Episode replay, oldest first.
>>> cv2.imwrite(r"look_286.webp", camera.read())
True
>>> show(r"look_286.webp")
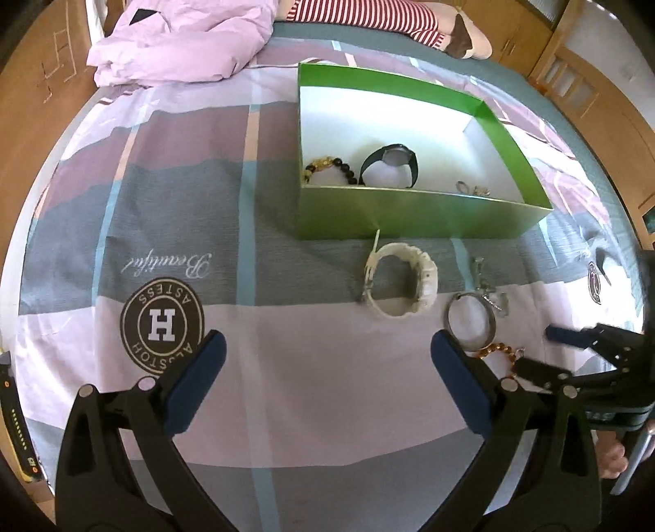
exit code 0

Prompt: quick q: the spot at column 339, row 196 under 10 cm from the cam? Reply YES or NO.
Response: NO.

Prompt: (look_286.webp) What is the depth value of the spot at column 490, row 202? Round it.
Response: Approx. 18 cm.

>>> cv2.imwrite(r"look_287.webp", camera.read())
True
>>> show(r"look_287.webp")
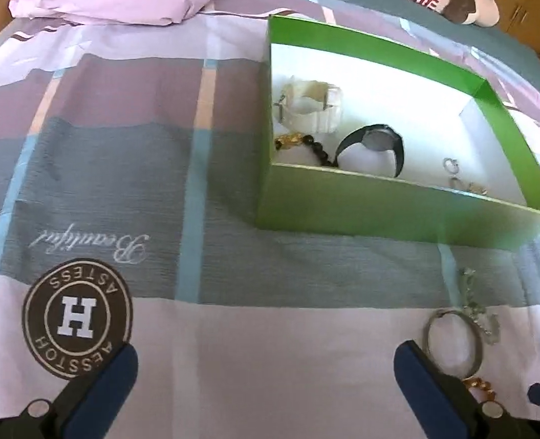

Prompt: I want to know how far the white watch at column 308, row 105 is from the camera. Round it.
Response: Approx. 27 cm.

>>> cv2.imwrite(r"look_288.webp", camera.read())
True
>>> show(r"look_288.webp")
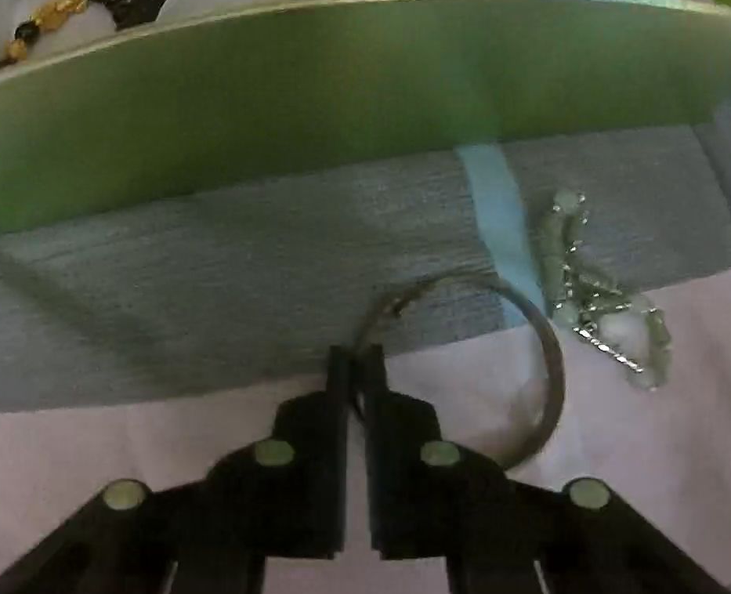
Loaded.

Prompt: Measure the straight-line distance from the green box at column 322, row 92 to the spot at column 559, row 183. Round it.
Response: Approx. 9 cm.

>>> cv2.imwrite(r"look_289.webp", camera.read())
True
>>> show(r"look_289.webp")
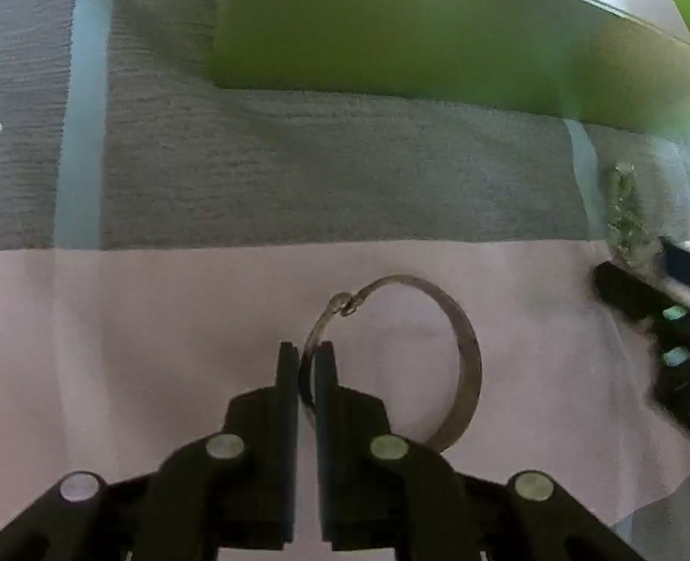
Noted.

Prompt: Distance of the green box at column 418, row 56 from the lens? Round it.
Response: Approx. 14 cm.

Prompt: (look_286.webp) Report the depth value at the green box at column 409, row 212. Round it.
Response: Approx. 19 cm.

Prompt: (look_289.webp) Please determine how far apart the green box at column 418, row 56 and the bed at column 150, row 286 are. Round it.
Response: Approx. 11 cm.

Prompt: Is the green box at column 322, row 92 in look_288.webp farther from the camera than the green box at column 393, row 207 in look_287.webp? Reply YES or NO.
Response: NO.

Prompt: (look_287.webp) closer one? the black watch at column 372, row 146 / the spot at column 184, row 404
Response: The spot at column 184, row 404.

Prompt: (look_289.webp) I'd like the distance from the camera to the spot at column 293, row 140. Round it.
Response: Approx. 15 cm.

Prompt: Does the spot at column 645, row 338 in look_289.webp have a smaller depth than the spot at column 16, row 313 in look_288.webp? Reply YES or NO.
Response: NO.

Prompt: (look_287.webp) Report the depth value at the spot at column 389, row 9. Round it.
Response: Approx. 56 cm.

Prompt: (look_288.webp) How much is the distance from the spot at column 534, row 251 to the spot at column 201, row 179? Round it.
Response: Approx. 10 cm.

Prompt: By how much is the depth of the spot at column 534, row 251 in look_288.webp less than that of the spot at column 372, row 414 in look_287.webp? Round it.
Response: 3 cm.

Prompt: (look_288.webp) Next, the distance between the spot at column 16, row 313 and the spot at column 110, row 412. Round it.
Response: Approx. 4 cm.

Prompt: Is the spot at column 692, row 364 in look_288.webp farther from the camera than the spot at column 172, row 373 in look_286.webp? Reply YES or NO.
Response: YES.

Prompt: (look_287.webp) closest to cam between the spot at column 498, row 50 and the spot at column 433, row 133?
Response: The spot at column 433, row 133.

